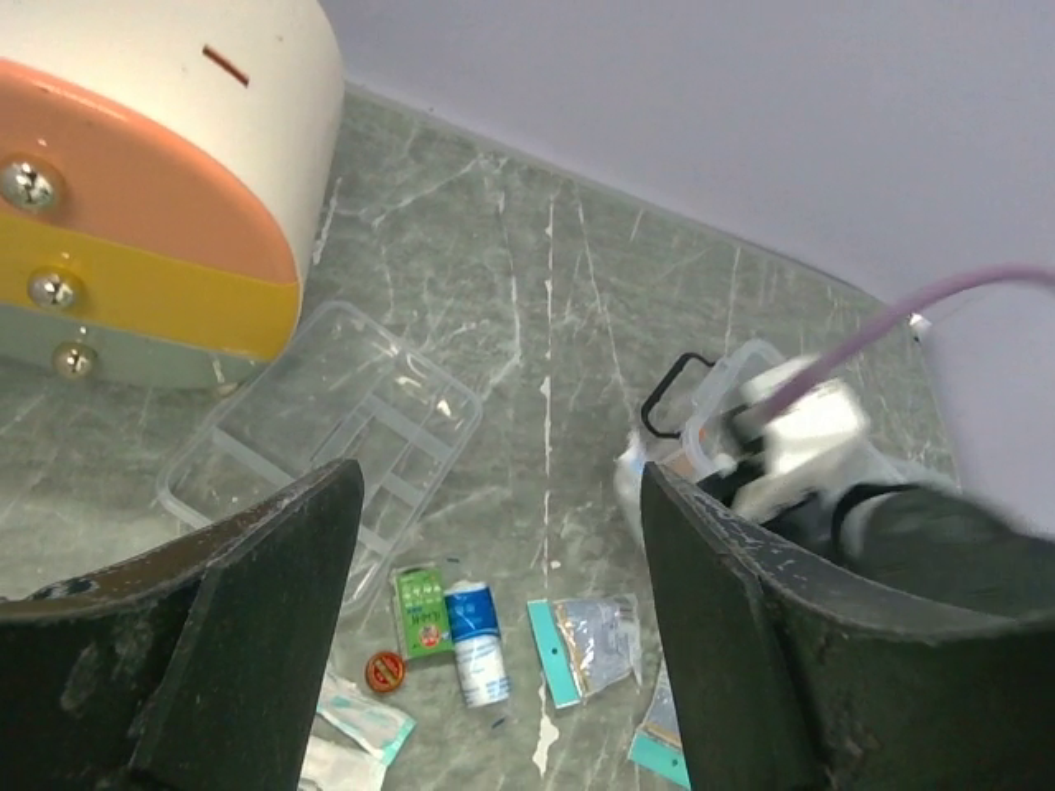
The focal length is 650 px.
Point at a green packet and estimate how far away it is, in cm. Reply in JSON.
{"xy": [422, 625], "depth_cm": 44.2}
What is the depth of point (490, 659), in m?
0.442
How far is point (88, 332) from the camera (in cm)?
37.0
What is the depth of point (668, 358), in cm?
69.0
